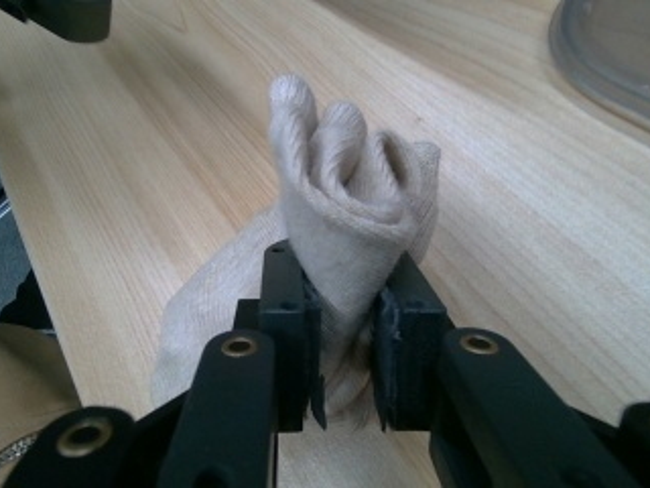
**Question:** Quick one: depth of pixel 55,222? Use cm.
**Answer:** Depth: 19.5cm.

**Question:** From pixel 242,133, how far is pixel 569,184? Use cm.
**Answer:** Approximately 12.0cm.

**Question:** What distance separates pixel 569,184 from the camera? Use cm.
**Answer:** It's roughly 13.7cm from the lens.

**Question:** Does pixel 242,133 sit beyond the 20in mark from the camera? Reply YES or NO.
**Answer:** NO

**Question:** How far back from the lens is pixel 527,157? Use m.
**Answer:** Close to 0.144m.

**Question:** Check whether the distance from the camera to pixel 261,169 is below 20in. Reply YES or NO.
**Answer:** YES

